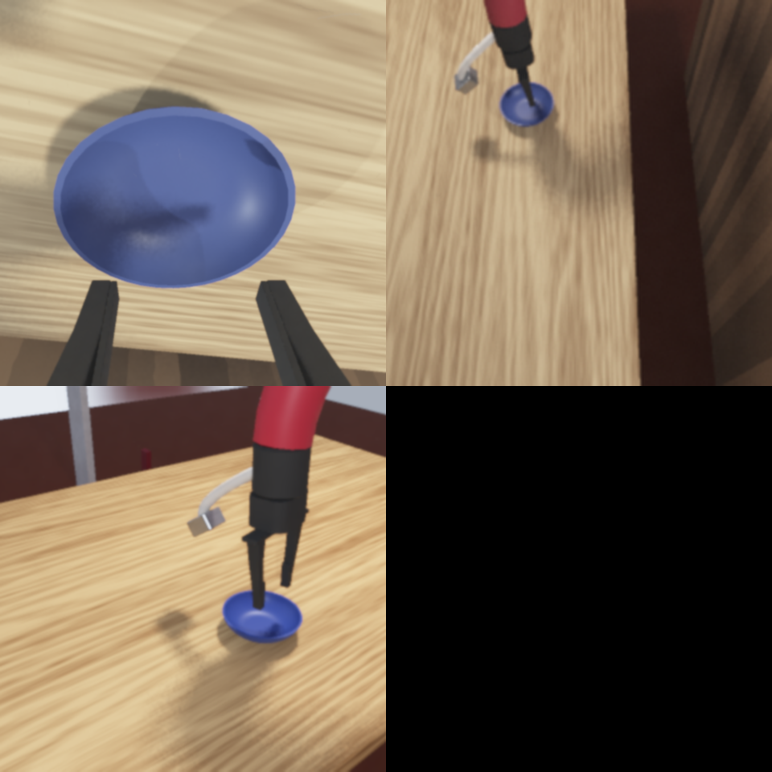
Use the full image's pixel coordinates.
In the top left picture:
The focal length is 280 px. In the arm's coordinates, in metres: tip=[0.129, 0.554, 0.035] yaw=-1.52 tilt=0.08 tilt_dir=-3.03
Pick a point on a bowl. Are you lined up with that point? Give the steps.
Bowl: at (174, 197)
Going straight down, the gripper lands at: (180, 203)
Offset right in the picture ≈ -0.003 m
Offset up in the picture ≈ 0.004 m
Picture right, in the arm's axes = (cos(yaw), sin(yaw)) = (cos(-1.52), sin(-1.52)) = (0.051, -0.999)
Picture up, in the arm's axes = (-sin(yaw), cos(yaw)) = (0.999, 0.051)
Move = offset right × picture right + offset up × picture up = -0.003 × (0.051, -0.999) + 0.004 × (0.999, 0.051) = (0.004, 0.003) m
Target = tip + move = (0.129, 0.554) + (0.004, 0.003) = (0.133, 0.557) m
Length of the move = √(0.004² + 0.003²) = 0.005 m
Lined up (within 0.02 m)? 0.005 < 0.02, so yes
